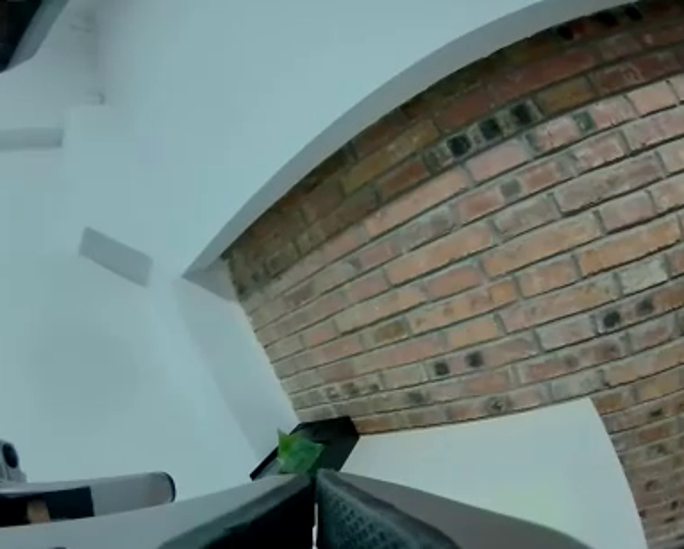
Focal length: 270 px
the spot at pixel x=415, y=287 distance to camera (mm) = 604
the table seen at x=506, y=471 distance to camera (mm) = 372
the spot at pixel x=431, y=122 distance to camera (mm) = 544
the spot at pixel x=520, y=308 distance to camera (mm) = 505
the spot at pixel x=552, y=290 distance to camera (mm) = 472
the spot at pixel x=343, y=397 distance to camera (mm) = 727
